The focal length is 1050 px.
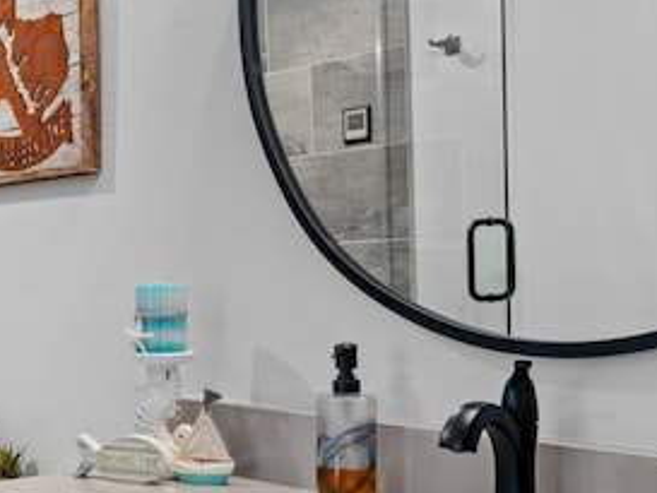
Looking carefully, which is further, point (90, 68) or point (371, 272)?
point (90, 68)

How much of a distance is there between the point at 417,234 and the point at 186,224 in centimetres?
41

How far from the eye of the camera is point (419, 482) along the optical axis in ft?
3.85

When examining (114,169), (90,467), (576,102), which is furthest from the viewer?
(114,169)

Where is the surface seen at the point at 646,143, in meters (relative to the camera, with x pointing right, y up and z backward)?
(0.29, 0.10, -1.03)

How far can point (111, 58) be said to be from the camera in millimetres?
1613

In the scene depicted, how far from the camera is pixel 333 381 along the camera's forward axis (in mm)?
1272

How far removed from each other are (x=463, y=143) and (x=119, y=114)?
0.64 metres

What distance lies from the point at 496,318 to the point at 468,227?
0.34 feet

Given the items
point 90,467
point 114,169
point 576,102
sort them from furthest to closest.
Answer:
1. point 114,169
2. point 90,467
3. point 576,102

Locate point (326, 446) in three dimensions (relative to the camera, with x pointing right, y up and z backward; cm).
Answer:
(0, -21, -114)

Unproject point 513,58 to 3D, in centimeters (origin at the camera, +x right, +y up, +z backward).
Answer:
(19, 19, -113)

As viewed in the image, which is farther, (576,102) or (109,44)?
(109,44)

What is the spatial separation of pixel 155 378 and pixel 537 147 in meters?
0.59

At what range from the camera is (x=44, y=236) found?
172cm

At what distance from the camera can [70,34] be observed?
1.65 m

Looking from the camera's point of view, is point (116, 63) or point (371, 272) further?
point (116, 63)

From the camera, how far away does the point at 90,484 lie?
131cm

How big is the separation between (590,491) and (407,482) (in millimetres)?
213

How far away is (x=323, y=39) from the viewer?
1.31 m

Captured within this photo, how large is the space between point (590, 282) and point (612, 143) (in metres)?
0.13

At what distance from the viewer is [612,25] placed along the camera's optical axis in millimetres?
1050

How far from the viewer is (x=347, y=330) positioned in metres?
1.27
